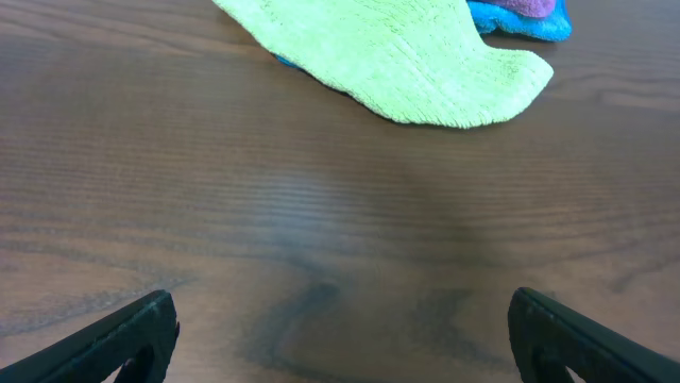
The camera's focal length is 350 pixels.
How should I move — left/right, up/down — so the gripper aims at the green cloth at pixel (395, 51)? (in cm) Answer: Right 4.3cm / up 5.8cm
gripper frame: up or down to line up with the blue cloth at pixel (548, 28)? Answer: Up
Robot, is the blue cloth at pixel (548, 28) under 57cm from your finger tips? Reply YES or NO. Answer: YES
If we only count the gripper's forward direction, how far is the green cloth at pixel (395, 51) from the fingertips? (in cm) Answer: ~20.6cm
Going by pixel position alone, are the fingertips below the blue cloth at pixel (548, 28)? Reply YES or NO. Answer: YES
